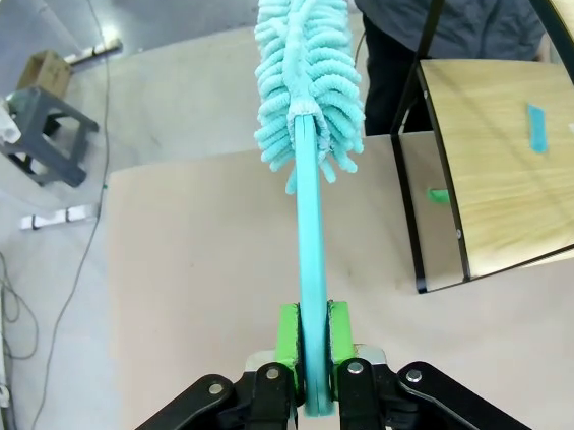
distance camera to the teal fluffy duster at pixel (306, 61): 0.18 m
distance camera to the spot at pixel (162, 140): 1.54 m
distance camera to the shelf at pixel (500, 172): 0.27 m
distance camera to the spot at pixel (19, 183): 1.59 m
